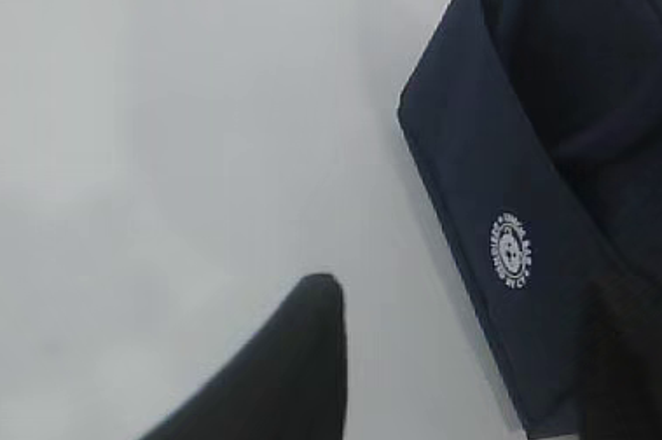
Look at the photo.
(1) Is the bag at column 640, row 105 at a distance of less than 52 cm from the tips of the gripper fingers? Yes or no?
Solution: Yes.
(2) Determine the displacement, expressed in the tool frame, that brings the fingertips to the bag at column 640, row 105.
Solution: Right: 7.1 cm, down: 4.5 cm, forward: 21.0 cm.
